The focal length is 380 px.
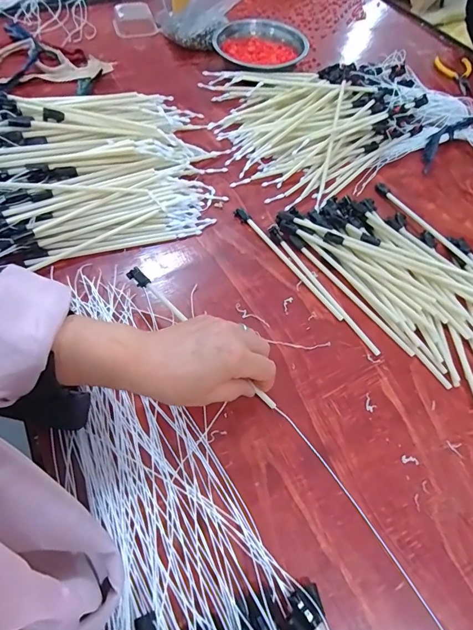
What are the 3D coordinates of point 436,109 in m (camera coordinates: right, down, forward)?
(0.304, -0.314, 0.581)

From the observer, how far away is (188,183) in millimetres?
501

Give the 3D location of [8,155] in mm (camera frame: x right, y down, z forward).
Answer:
(-258, -181, 431)

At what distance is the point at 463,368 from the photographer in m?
0.397

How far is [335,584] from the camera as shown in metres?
0.299

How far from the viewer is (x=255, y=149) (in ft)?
1.800

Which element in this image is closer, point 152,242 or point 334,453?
point 334,453

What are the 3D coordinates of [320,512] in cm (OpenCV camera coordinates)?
(7.2, 16.9, 32.5)

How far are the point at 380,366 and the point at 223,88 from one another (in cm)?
52.4

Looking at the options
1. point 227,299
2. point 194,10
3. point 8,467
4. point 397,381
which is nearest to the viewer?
point 8,467

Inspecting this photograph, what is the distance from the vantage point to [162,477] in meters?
0.326

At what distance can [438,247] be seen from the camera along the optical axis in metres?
0.481

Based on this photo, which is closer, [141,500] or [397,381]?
[141,500]

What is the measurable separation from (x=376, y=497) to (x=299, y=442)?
0.079m

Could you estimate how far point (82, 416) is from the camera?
326 millimetres

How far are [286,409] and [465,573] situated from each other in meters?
0.189

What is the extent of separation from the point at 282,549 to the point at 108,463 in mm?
162

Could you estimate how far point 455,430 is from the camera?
36.7 cm

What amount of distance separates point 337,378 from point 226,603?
0.215 metres

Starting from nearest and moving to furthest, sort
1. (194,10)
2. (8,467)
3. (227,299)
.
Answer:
1. (8,467)
2. (227,299)
3. (194,10)

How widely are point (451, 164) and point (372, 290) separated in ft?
0.988

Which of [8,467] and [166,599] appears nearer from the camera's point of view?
[8,467]

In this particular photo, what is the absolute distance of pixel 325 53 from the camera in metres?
0.773
